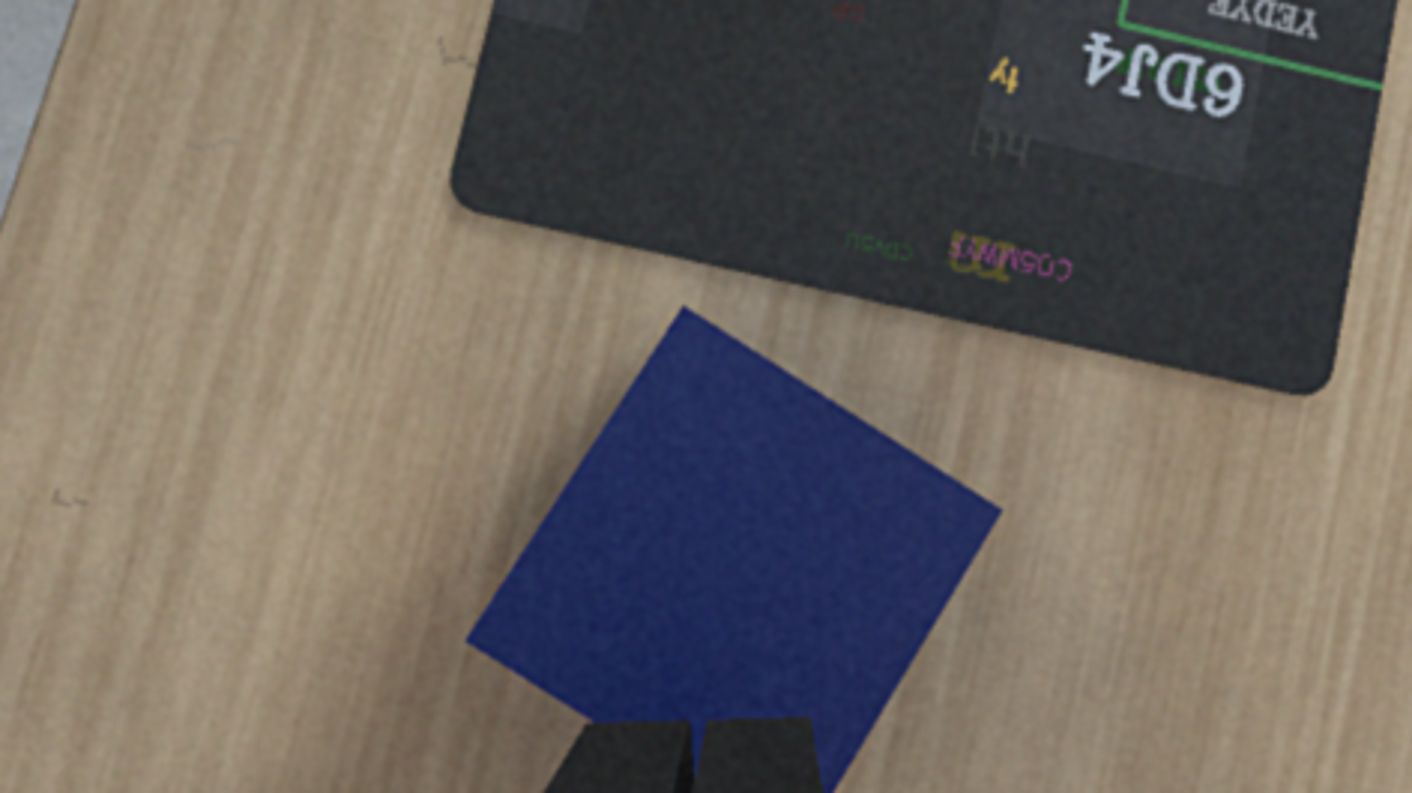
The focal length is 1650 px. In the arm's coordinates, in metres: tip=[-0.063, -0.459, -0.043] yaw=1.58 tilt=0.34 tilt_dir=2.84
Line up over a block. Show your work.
Block: at (734, 555)
Spot straight below the gripper: (698, 713)
Gap right in the image ≈ 0.003 m
Gap up in the image ≈ 0.011 m
Image right, in the arm's axes = (cos(yaw), sin(yaw)) = (cos(1.58), sin(1.58)) = (-0.009, 1.000)
Image up, in the arm's axes = (-sin(yaw), cos(yaw)) = (-1.000, -0.009)
Move = gap right × image right + gap up × image up = 0.003 × (-0.009, 1.000) + 0.011 × (-1.000, -0.009) = (-0.011, 0.003) m
Goal = tip + move = (-0.063, -0.459) + (-0.011, 0.003) = (-0.074, -0.456) m
Distance to move = √((-0.011)² + 0.003²) = 0.011 m
Lined up before moving (within 0.02 m)? 0.011 < 0.02, so yes
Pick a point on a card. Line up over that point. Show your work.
Card: at (937, 37)
Spot straight below the gripper: (698, 713)
Gap right in the image ≈ 0.025 m
Gap up in the image ≈ 0.056 m
Image right, in the arm's axes = (cos(yaw), sin(yaw)) = (cos(1.58), sin(1.58)) = (-0.009, 1.000)
Image up, in the arm's axes = (-sin(yaw), cos(yaw)) = (-1.000, -0.009)
Move = gap right × image right + gap up × image up = 0.025 × (-0.009, 1.000) + 0.056 × (-1.000, -0.009) = (-0.056, 0.024) m
Goal = tip + move = (-0.063, -0.459) + (-0.056, 0.024) = (-0.119, -0.435) m
Distance to move = √((-0.056)² + 0.024²) = 0.061 m
Lined up before moving (within 0.02 m)? 0.061 ≥ 0.02, so no
